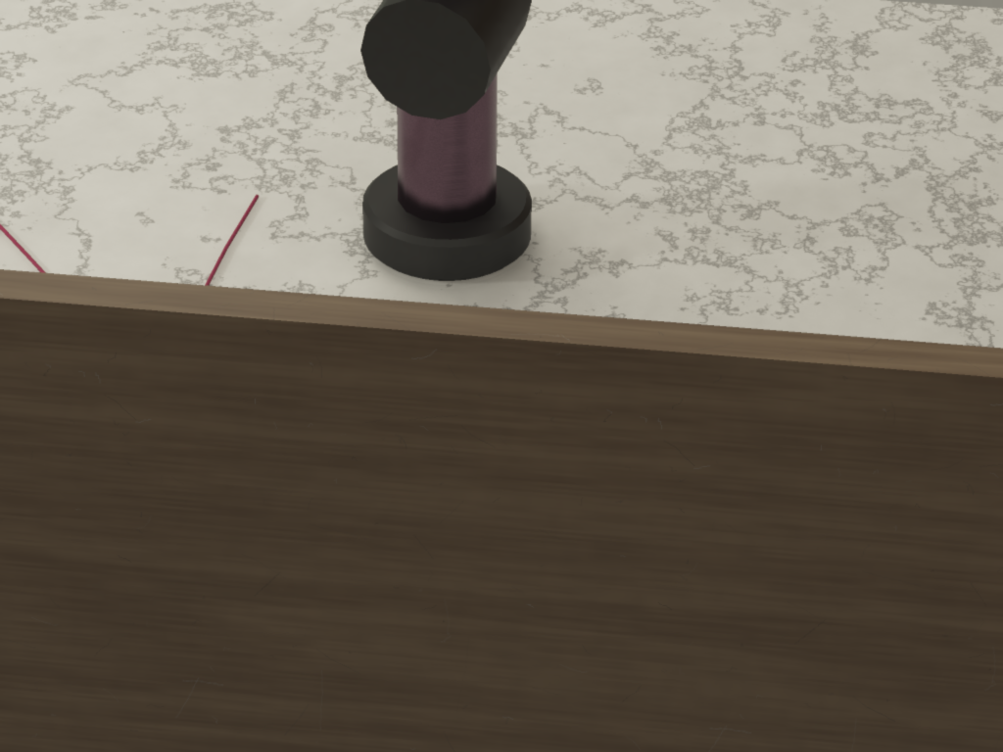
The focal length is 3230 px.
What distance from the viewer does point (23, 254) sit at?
7.582 ft

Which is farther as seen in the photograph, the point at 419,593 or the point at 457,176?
the point at 457,176

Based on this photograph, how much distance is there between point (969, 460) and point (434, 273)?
3.483 ft

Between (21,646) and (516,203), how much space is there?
994mm

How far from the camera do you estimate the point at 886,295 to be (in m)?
2.282

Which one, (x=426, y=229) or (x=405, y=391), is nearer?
(x=405, y=391)

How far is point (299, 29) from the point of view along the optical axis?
2585 millimetres

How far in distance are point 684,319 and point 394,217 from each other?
22.0cm

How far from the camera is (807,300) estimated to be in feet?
7.468

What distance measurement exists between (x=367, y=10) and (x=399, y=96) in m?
0.407

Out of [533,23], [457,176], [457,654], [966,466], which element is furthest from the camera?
[533,23]

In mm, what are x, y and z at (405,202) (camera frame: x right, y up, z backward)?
(-68, 124, -2296)

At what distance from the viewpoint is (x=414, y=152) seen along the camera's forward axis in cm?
226.5

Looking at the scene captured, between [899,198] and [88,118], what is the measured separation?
619mm

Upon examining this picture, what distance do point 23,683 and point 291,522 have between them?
0.511 feet

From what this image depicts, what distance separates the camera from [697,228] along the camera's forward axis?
2351mm

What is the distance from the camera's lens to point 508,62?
2546mm

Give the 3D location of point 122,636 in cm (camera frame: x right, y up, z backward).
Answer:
(-16.0, -11.0, -136.0)

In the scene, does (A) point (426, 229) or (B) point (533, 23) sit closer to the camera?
(A) point (426, 229)

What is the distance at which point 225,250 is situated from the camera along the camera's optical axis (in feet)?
7.599

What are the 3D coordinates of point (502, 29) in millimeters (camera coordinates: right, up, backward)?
(1, 237, -2210)

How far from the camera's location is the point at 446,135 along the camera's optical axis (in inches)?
88.45

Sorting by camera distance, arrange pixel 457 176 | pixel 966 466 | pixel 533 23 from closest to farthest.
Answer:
pixel 966 466
pixel 457 176
pixel 533 23
